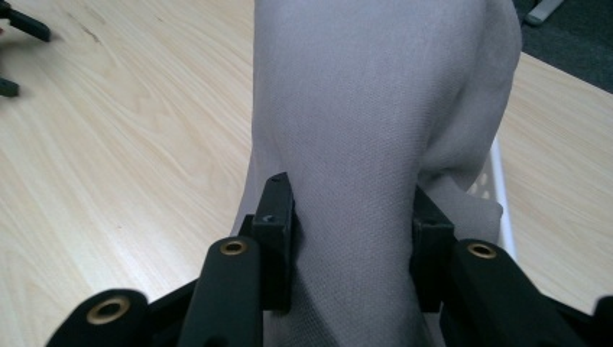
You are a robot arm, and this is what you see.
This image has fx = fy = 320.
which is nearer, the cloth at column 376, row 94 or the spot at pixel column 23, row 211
cloth at column 376, row 94
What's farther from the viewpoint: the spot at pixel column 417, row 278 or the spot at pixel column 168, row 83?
spot at pixel column 168, row 83
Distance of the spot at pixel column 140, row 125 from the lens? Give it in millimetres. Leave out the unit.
346
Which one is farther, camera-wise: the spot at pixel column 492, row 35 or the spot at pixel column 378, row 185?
spot at pixel column 492, row 35
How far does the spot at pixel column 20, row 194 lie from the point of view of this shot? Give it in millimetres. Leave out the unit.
312
